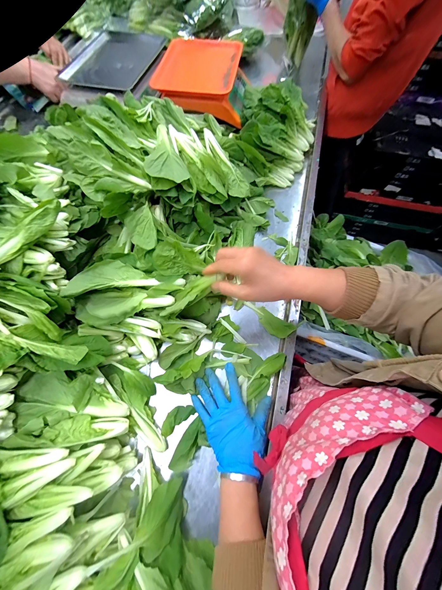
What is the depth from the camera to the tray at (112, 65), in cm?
69.4
